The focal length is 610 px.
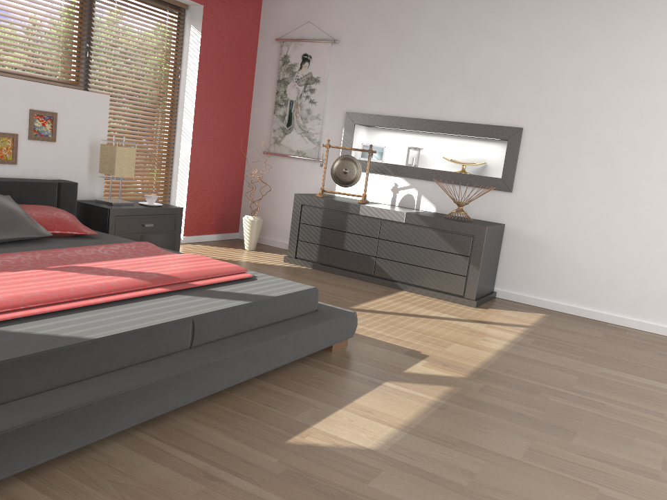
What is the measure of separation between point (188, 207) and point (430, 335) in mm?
2906

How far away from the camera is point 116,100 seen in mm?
4944

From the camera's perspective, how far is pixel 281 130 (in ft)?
19.5

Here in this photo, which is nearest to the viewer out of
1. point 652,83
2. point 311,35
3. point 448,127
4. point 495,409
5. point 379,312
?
point 495,409

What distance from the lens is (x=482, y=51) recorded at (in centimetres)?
494

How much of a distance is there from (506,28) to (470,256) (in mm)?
1844

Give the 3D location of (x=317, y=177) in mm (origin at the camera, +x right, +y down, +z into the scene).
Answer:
(-154, -688, 5809)

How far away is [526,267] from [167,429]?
3.54m

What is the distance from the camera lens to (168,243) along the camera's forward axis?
485 centimetres

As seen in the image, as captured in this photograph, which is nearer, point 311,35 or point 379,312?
point 379,312

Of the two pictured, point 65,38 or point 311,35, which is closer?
point 65,38

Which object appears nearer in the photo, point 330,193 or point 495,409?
point 495,409

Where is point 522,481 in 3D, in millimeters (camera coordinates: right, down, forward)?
(629, 770, 2034)

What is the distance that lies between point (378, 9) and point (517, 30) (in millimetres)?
1256

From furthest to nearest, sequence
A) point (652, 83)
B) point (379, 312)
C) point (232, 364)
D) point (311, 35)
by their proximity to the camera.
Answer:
point (311, 35) → point (652, 83) → point (379, 312) → point (232, 364)

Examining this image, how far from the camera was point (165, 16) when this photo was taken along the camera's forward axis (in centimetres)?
529

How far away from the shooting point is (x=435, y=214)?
5005mm

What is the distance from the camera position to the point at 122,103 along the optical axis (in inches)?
200

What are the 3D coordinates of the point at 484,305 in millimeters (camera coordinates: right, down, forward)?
(1149, 421, 4658)

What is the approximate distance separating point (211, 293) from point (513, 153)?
3.05m

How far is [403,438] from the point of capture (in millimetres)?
2237

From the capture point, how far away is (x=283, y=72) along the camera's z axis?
5897mm

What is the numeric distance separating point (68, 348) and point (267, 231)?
4.30 meters
